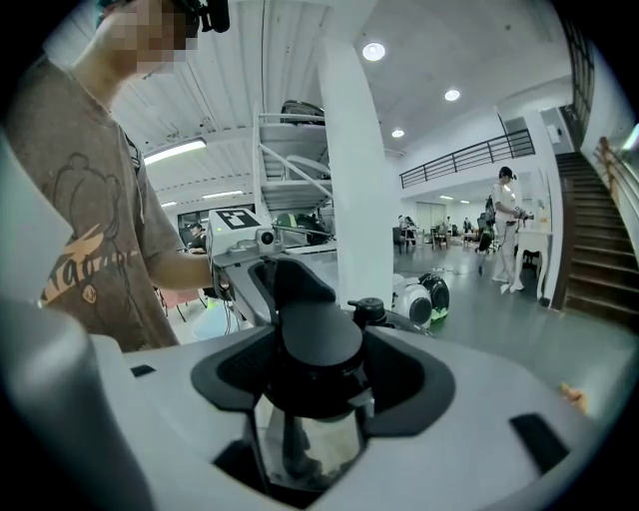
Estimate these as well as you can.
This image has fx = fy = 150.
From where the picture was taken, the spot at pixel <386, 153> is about 230.7 inches away.
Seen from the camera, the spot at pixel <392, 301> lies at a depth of 36.4 inches.
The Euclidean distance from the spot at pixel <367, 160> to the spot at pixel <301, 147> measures 28.8 inches.
